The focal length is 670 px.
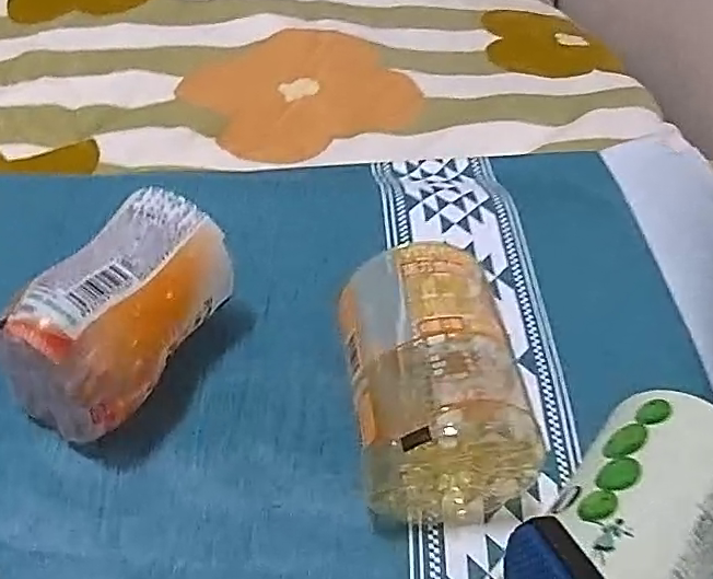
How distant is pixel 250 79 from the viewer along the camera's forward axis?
0.778m

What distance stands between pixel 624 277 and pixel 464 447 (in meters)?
0.176

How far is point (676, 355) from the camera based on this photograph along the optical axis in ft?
0.934

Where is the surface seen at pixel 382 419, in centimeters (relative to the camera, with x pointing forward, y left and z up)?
(20.0, -0.8, -3.9)

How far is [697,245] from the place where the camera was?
0.311 meters

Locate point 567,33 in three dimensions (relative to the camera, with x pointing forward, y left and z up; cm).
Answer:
(92.6, -32.8, 38.0)

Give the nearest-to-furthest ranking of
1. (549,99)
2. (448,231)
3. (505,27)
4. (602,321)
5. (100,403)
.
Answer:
(100,403)
(602,321)
(448,231)
(549,99)
(505,27)

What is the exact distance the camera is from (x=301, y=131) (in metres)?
0.713

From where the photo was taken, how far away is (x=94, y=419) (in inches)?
8.27

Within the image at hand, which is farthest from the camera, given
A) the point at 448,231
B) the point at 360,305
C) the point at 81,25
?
the point at 81,25

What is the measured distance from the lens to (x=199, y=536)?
212mm

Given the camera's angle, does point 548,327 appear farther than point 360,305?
Yes

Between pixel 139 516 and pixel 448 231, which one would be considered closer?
pixel 139 516

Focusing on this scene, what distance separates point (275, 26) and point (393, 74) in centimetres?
19.1

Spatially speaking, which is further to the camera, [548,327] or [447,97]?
[447,97]

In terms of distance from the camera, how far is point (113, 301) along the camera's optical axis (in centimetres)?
21.1

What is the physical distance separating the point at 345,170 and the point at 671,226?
0.185 m

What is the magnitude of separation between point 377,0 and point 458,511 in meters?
0.895

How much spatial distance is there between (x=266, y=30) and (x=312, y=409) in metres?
0.731

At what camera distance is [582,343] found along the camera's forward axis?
0.291m

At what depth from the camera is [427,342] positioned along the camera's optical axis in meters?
0.209

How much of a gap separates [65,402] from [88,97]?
63.7 centimetres

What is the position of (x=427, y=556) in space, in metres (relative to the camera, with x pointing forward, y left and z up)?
(0.217, -0.027, -0.090)
